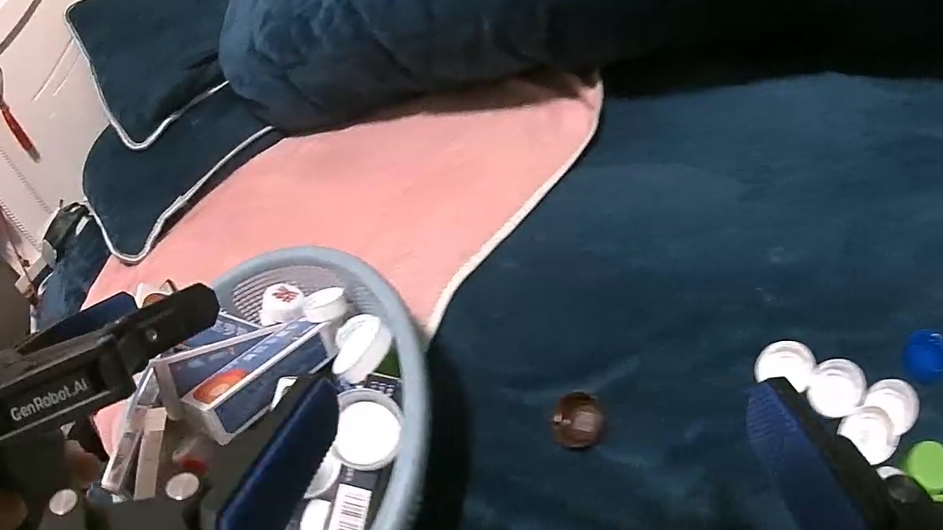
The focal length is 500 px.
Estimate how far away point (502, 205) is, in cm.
41.0
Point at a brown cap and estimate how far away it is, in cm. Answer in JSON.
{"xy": [579, 420], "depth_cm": 24.9}
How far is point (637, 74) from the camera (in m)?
0.50
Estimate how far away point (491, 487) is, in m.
0.25
